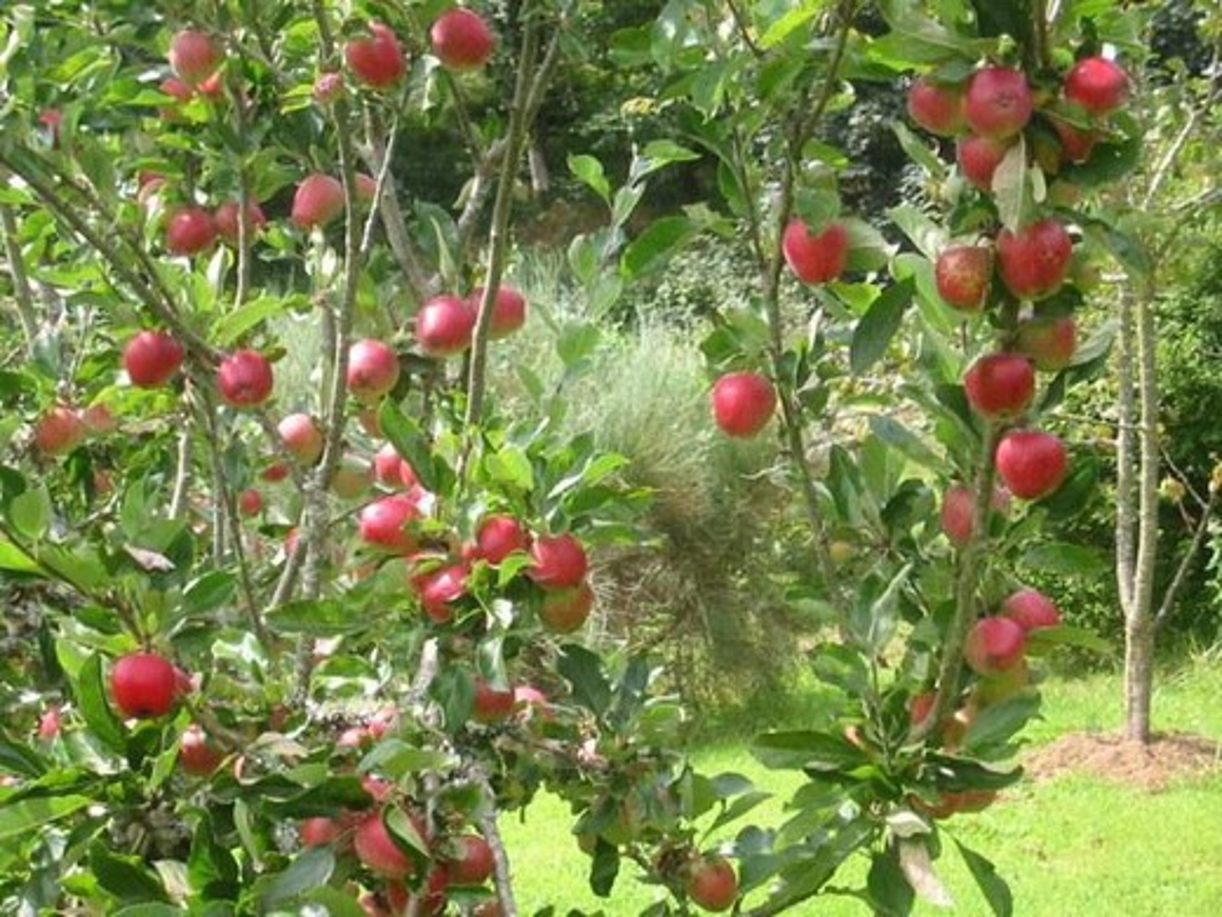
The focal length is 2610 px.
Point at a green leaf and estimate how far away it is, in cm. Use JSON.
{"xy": [880, 325], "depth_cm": 231.3}
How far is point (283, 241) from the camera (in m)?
3.190
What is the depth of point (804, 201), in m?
2.313
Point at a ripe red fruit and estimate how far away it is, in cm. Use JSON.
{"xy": [1035, 259], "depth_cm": 206.1}
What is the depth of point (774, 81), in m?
2.240
